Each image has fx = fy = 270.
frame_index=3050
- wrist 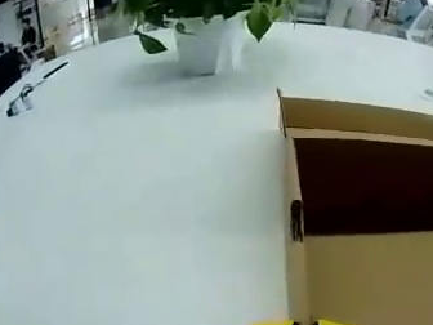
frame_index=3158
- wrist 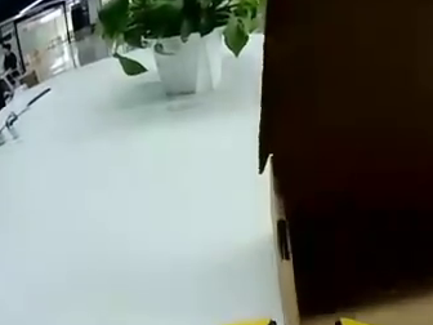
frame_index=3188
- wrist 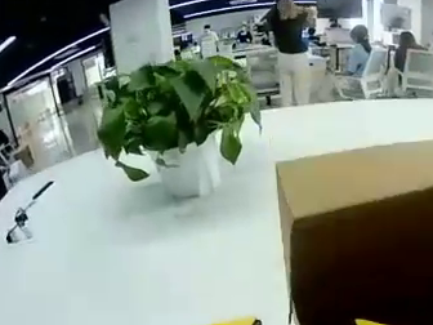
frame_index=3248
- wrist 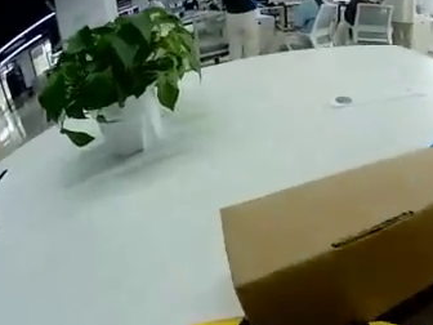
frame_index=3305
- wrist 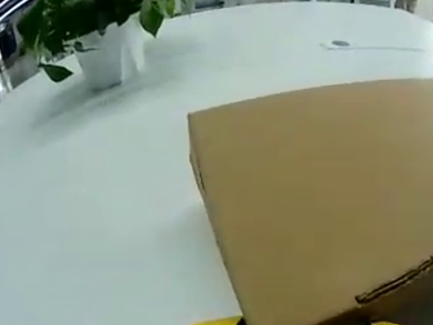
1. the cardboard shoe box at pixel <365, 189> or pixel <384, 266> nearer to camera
pixel <384, 266>
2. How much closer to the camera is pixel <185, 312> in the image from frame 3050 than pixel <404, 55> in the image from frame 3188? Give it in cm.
221.4 centimeters
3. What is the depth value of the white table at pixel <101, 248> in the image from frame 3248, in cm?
around 37.9 centimeters
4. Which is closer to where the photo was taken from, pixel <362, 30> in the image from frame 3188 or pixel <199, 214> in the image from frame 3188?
pixel <199, 214> in the image from frame 3188
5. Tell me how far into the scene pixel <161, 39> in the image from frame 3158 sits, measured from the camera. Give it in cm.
around 44.9 centimeters
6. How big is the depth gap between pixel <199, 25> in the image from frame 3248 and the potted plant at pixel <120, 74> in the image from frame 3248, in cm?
around 243.6 centimeters
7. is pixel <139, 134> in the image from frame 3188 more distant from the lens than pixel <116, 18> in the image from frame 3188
no
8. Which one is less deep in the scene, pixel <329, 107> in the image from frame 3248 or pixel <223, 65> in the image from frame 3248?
pixel <329, 107> in the image from frame 3248
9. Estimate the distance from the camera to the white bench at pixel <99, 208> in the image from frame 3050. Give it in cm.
around 29.9 centimeters
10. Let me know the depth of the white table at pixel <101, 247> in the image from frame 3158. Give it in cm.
around 28.0 centimeters
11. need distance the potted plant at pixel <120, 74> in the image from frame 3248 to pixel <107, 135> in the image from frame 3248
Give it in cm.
around 16.2 centimeters
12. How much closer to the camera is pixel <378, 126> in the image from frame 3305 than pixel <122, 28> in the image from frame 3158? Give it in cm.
27.2 centimeters
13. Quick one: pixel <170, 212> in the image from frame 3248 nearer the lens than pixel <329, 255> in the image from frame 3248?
no
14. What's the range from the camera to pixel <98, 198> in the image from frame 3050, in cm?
around 31.2 centimeters
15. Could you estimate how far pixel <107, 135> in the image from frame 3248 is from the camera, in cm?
around 56.3 centimeters
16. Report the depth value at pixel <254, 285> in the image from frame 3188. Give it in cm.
around 35.2 centimeters
